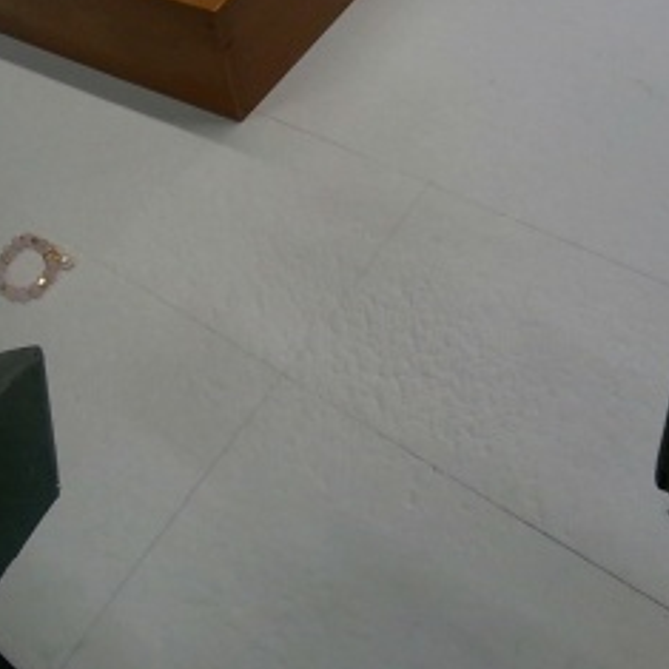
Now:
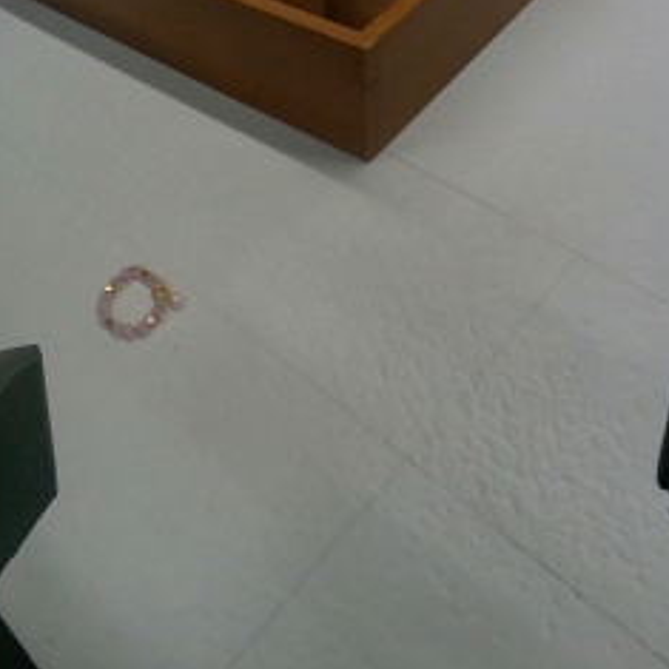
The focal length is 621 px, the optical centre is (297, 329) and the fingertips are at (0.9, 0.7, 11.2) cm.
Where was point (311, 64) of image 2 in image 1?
[172, 31]
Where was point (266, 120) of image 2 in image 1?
[143, 93]
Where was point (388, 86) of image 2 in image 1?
[246, 47]
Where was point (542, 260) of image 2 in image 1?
[398, 191]
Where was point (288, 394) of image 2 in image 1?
[174, 332]
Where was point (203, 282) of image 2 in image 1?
[91, 242]
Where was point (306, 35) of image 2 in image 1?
[160, 4]
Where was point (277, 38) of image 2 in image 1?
[137, 10]
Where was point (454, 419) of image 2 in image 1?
[323, 336]
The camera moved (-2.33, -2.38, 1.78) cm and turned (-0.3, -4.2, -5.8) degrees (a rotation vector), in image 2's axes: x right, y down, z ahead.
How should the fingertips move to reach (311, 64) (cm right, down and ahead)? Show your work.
Same point in image 1: (172, 31)
Lens distortion: small
Corrected for the turn = (172, 31) rotated by (0.3, 4.2, 5.8) degrees = (249, 21)
Disparity in x = 249 - 311 = -62 px
Pixels from centre = 249 - 297 = -48 px
Depth = (focal length × move right - pixels from centre × move ahead) / disparity = (621 × (-2.33) - (-48) × 1.78) / (-62) = (-1446.93 - (-85.44)) / (-62) = -1361.49 / (-62) = 22.0 cm
Right of the camera = (x - centre x) × depth / focal length = (311 - 297) × 22.0 / 621 = 0.5 cm
Down from the camera = (y - centre y) × depth / focal length = (64 - 329) × 22.0 / 621 = -9.4 cm
From the fingertips = (right, down, depth) - fingertips = (0.5, -9.4, 22.0) - (0.9, 0.7, 11.2) = (-0.4, -10.1, 10.8) cm
Between the fingers? no
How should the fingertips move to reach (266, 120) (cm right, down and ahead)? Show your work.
Same point in image 1: (143, 93)
Lens distortion: small
Corrected for the turn = (143, 93) rotated by (0.3, 4.2, 5.8) degrees = (215, 81)
Disparity in x = 215 - 266 = -51 px
Pixels from centre = 215 - 297 = -82 px
Depth = (focal length × move right - pixels from centre × move ahead) / disparity = (621 × (-2.33) - (-82) × 1.78) / (-51) = (-1446.93 - (-145.96)) / (-51) = -1300.97 / (-51) = 25.5 cm
Right of the camera = (x - centre x) × depth / focal length = (266 - 297) × 25.5 / 621 = -1.3 cm
Down from the camera = (y - centre y) × depth / focal length = (120 - 329) × 25.5 / 621 = -8.6 cm
From the fingertips = (right, down, depth) - fingertips = (-1.3, -8.6, 25.5) - (0.9, 0.7, 11.2) = (-2.2, -9.3, 14.3) cm
Between the fingers? no
